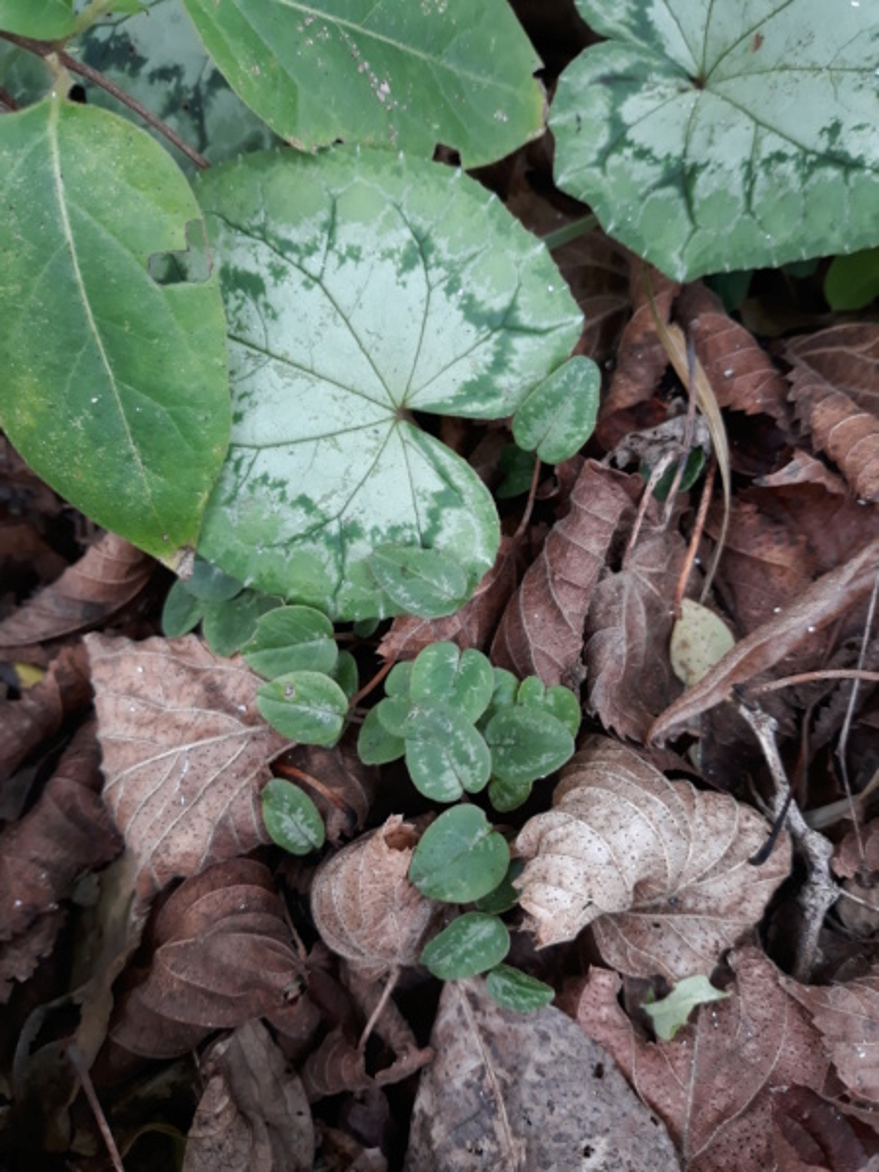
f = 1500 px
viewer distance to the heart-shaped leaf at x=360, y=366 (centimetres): 24
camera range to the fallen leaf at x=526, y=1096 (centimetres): 23
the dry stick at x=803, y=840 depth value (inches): 9
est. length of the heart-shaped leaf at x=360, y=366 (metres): 0.07
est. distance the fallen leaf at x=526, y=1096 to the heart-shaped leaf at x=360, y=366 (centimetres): 12
